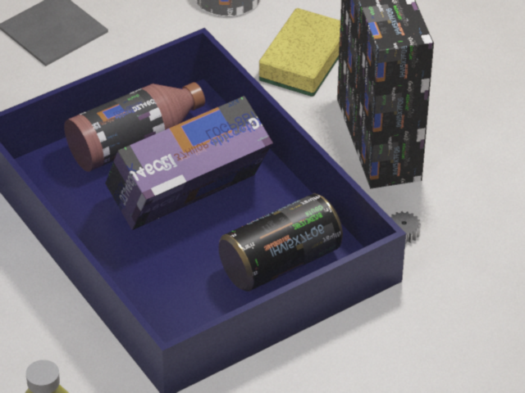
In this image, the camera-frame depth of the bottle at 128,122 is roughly 2.28 m.
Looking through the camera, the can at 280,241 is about 2.15 m away.
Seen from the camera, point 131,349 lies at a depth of 2.10 m.
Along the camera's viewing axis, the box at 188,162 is 2.19 m out.
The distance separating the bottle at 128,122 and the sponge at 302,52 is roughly 0.25 m.
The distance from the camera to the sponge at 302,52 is 2.41 m.
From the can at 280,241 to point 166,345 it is 0.19 m.
